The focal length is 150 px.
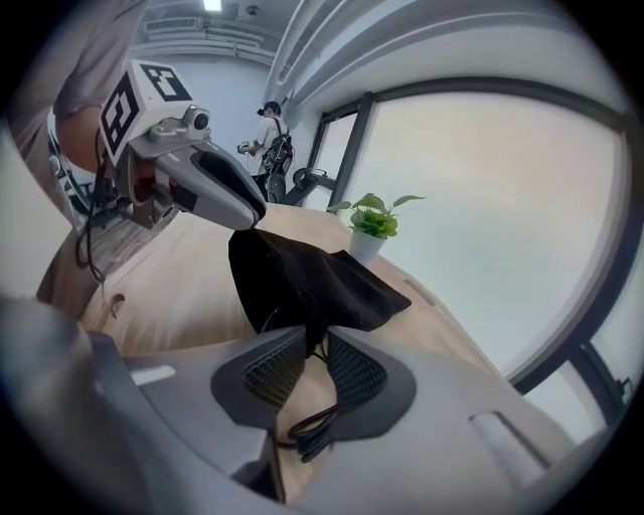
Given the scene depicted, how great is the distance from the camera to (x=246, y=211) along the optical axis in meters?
0.127

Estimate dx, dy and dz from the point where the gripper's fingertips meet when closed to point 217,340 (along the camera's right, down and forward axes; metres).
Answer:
(-0.126, 0.061, 0.054)

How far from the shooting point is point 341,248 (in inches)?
20.21

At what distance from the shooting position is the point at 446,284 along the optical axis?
61.1 cm

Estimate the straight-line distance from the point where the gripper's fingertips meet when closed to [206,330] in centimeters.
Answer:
16.6

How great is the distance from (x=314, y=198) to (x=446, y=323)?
1743 millimetres

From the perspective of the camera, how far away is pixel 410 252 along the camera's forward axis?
2.639 feet

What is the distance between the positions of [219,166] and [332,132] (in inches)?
76.08

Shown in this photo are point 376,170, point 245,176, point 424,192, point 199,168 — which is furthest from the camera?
point 376,170

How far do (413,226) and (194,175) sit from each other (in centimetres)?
94.7

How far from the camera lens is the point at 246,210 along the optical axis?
12.7 cm

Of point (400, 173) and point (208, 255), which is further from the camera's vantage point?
point (400, 173)

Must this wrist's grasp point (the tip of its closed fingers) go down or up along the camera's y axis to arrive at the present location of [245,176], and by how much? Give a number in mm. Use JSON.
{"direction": "up", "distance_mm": 140}

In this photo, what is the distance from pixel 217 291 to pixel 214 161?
20.0 cm

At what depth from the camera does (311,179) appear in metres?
1.051

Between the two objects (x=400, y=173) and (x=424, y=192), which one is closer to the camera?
(x=424, y=192)

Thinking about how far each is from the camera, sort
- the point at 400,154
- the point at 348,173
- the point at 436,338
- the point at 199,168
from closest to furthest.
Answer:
the point at 199,168 → the point at 436,338 → the point at 400,154 → the point at 348,173

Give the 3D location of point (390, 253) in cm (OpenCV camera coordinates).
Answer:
(46.3, 0.3, 93.1)

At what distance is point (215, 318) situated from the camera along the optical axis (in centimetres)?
18.6

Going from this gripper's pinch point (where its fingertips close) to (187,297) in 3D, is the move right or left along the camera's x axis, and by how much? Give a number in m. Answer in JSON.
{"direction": "left", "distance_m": 0.205}

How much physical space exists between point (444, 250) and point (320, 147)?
1.889 metres

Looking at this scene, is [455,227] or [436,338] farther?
[455,227]

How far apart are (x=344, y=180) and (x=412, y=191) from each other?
0.651m

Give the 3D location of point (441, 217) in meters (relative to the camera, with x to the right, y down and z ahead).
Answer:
(0.615, -0.181, 0.638)

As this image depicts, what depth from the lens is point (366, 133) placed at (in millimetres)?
1070

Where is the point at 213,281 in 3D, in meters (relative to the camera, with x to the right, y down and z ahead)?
(-0.192, 0.050, 0.242)

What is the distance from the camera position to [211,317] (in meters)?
0.185
